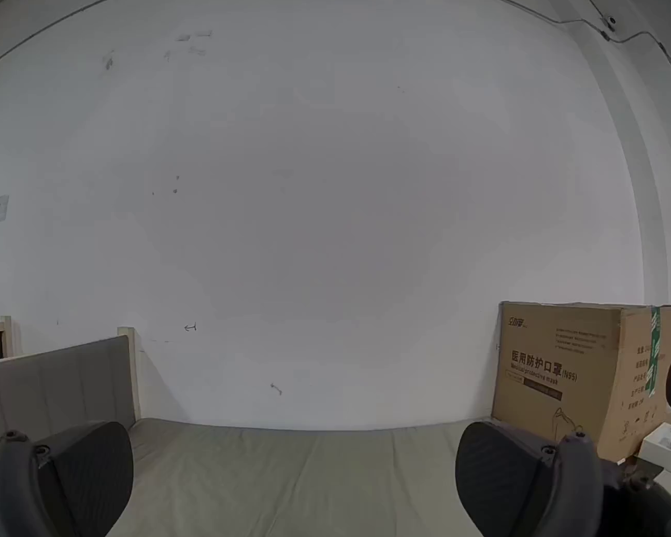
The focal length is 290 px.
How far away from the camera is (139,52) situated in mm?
1065

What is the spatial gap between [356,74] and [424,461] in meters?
1.54

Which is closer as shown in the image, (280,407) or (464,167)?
(280,407)

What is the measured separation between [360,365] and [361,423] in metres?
0.24

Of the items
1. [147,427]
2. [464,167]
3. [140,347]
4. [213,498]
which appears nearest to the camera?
[213,498]

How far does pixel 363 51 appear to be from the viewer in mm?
1189

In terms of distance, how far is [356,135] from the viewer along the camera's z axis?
1140 mm

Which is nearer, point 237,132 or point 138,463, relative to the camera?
point 138,463

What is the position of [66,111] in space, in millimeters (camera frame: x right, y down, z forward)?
(-1405, -905, 986)

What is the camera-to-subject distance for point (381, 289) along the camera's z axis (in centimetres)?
110.0

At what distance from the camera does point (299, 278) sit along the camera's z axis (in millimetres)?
1072

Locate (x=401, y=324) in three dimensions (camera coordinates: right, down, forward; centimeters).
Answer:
(25.5, 21.0, 109.7)

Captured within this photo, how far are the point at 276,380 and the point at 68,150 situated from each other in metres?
1.51

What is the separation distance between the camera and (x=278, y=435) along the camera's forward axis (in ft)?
3.12

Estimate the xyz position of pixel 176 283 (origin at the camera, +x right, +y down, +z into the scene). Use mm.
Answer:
(-606, 51, 1020)

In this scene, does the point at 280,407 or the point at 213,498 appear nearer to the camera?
the point at 213,498

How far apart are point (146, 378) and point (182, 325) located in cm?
28.9

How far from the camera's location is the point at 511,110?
1238 millimetres

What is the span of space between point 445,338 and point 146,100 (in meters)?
1.70

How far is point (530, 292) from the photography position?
116.9 centimetres

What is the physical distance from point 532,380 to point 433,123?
1.11 metres

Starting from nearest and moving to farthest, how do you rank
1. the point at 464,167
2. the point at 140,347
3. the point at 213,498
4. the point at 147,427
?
1. the point at 213,498
2. the point at 147,427
3. the point at 140,347
4. the point at 464,167

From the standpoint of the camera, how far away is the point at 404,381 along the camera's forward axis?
1080mm
